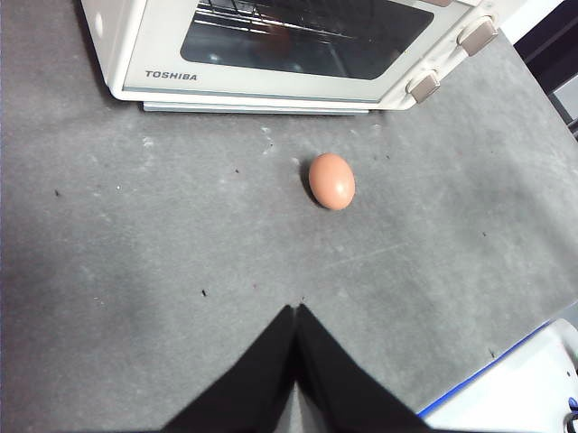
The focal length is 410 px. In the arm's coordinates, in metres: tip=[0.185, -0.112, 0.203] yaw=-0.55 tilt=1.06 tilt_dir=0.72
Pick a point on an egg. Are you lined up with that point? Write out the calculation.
Egg: pixel (331, 180)
Where the gripper would land if lowered straight down: (162, 420)
Gap right in the image ≈ 0.114 m
Gap up in the image ≈ 0.210 m
Image right, in the arm's axes = (cos(yaw), sin(yaw)) = (cos(-0.55), sin(-0.55)) = (0.853, -0.523)
Image up, in the arm's axes = (-sin(yaw), cos(yaw)) = (0.523, 0.853)
Move = gap right × image right + gap up × image up = 0.114 × (0.853, -0.523) + 0.210 × (0.523, 0.853) = (0.207, 0.120) m
Target = tip + move = (0.185, -0.112) + (0.207, 0.120) = (0.392, 0.008) m
Distance to move = √(0.207² + 0.120²) = 0.239 m
Lined up (within 0.02 m)? 0.239 ≥ 0.02, so no
